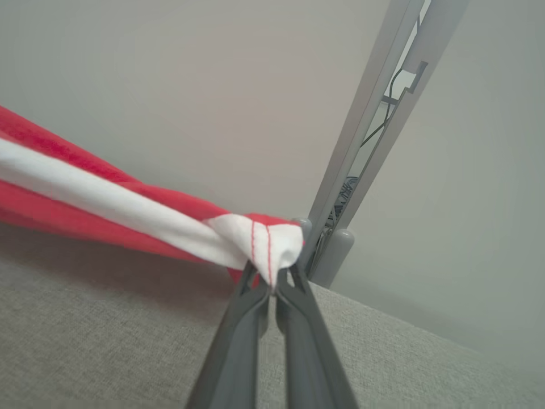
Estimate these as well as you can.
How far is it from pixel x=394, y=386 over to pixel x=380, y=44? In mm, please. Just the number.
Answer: 338
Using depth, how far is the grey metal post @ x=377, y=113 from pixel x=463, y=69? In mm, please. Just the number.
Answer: 98
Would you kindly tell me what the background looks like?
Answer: Plain pale grey panels and a speckled grey surface.
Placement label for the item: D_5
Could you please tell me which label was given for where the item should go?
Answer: The item should go to D_5.
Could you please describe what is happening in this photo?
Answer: A dark gripper with two slim fingers is pinching the end of a red and white piece of fabric, which stretches off to the left. Behind it are plain pale panels with a gap between grey uprights, and a dark cable is visible through the gap.
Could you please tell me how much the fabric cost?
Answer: I'm afraid I can't tell its price from the photo.
